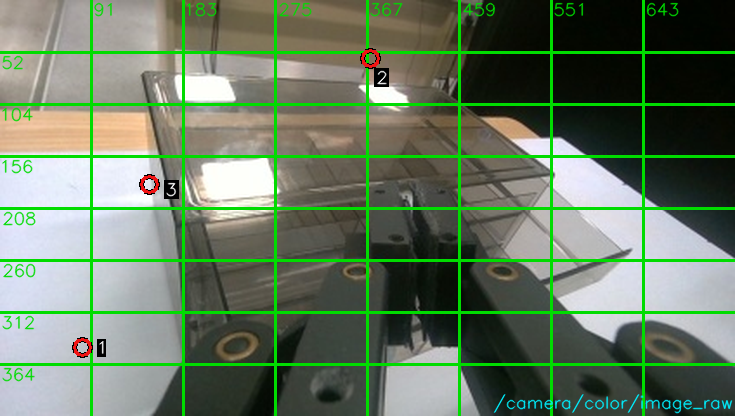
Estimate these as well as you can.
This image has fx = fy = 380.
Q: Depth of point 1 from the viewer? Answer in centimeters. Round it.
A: 19 cm.
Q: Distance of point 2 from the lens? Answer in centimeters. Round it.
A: The depth is 144 cm.
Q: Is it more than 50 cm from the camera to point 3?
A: nope
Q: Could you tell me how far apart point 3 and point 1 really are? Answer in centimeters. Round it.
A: ~14 cm
